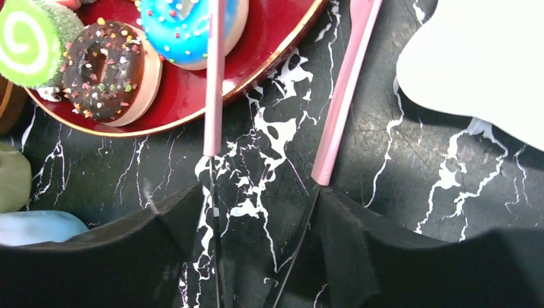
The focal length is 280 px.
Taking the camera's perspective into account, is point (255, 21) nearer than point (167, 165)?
Yes

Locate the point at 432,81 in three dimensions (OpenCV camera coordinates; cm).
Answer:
(6.7, -3.2, 11.7)

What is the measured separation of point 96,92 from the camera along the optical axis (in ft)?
0.555

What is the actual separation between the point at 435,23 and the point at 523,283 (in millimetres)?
119

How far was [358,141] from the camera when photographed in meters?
0.149

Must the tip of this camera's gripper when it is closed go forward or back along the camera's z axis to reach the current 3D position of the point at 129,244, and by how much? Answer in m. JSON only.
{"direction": "back", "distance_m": 0.077}

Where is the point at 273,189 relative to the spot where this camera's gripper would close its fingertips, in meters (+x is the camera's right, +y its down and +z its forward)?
(0.008, 0.002, 0.015)

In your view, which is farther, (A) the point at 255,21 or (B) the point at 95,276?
(A) the point at 255,21

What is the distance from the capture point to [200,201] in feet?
0.481

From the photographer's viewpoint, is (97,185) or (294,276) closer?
(294,276)

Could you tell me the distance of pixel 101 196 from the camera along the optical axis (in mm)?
213

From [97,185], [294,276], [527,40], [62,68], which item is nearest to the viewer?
[527,40]

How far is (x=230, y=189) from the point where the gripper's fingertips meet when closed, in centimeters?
3.1

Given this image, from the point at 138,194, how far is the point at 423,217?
0.600 feet

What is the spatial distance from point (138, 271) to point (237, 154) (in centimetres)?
10.4

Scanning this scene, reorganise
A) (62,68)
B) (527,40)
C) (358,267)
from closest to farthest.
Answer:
1. (358,267)
2. (527,40)
3. (62,68)

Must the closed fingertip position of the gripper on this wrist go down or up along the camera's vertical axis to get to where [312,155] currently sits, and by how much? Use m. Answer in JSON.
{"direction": "up", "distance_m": 0.018}

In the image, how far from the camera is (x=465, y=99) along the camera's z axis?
0.115 metres

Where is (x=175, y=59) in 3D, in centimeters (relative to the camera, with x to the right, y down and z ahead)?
(-5.6, -5.6, 15.9)

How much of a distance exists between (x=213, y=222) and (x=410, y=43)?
0.145 meters

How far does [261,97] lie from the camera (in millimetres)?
170

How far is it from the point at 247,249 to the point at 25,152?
0.750ft

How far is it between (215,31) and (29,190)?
224mm

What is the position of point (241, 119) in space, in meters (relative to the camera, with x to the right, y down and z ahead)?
(-0.019, -0.024, 0.174)

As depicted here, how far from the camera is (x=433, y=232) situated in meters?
0.135

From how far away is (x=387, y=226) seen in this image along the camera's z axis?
0.086 metres

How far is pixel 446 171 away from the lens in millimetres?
134
